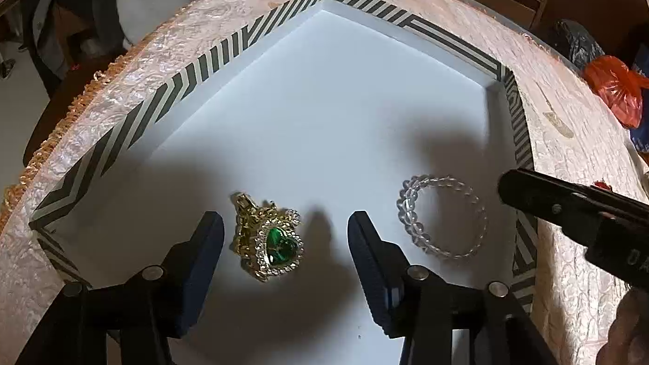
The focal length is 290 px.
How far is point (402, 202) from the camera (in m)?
0.156
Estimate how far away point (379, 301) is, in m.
0.070
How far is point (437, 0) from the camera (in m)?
0.420
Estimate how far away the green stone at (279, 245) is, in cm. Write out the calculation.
Physical span ~ 1.4 cm
Edges: (266, 246), (297, 244)
Span in pixels = sqrt((297 - 266)**2 + (246 - 244)**2) = 31 px
Distance = focal length * physical span / span in pixels = 290 * 1.4 / 31 = 13.1 cm
